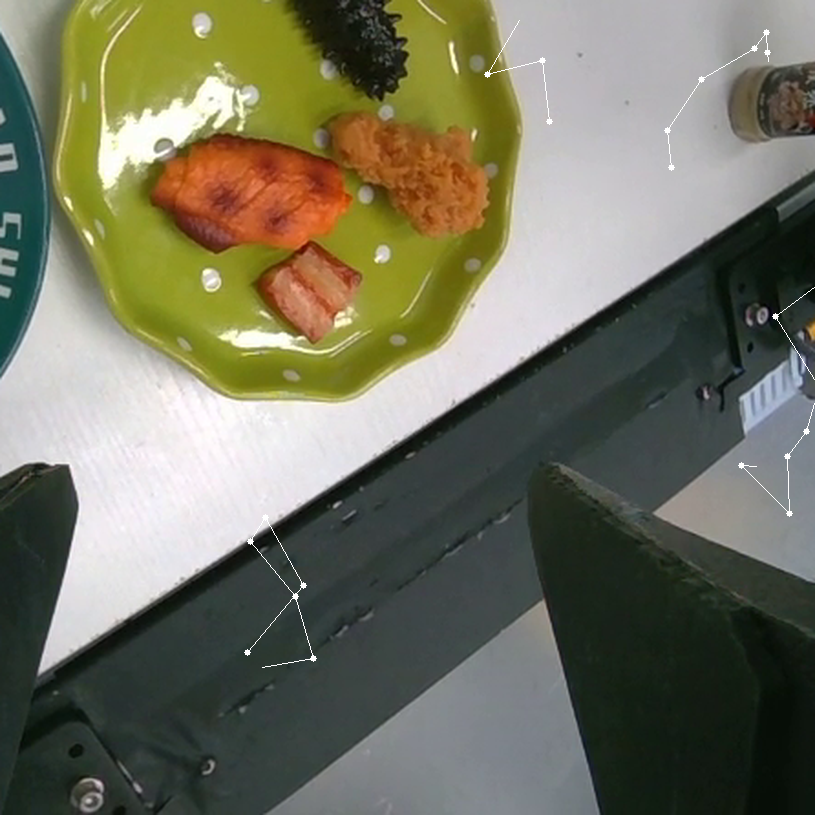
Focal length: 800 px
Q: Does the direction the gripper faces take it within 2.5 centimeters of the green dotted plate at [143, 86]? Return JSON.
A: {"estimate": false}
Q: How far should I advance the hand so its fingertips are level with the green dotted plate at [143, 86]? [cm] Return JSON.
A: {"estimate_cm": 17.7}
